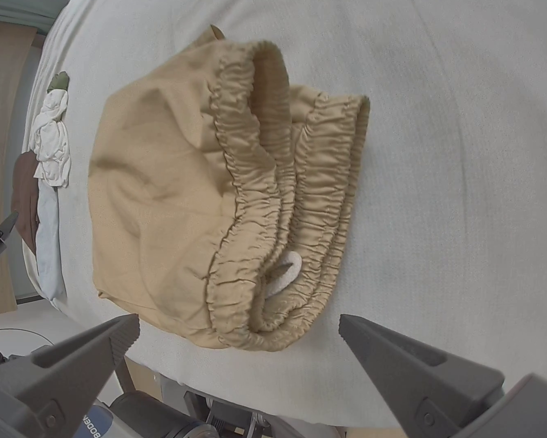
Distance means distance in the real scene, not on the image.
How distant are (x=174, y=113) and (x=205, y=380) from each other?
26.1 centimetres

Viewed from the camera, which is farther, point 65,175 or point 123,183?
point 65,175

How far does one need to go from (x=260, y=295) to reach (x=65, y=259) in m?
0.50

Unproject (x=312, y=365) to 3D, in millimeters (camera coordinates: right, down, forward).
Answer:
(34, 115, 149)

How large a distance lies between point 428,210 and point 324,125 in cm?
7.9

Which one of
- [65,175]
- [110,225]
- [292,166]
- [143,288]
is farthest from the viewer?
[65,175]

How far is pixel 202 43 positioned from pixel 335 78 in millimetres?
117

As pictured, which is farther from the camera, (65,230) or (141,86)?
(65,230)

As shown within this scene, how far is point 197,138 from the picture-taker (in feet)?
0.38

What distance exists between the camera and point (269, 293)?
10.5cm

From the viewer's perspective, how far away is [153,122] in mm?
137

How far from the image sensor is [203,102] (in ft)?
0.34

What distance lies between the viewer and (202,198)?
142 mm

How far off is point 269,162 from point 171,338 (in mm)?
221

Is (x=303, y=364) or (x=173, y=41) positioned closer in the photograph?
(x=303, y=364)

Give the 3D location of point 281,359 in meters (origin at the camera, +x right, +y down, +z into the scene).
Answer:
(0.010, 0.115, 0.158)

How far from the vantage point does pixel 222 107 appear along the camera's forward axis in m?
0.10

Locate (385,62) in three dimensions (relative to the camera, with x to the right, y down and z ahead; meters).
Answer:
(0.076, -0.098, 0.110)

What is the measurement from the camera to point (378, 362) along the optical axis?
67 millimetres

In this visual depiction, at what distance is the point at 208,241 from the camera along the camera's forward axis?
0.11 meters

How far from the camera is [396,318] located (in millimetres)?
125

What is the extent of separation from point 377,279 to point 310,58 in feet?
0.51

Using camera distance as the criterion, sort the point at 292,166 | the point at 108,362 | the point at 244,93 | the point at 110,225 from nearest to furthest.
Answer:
the point at 108,362 < the point at 244,93 < the point at 292,166 < the point at 110,225
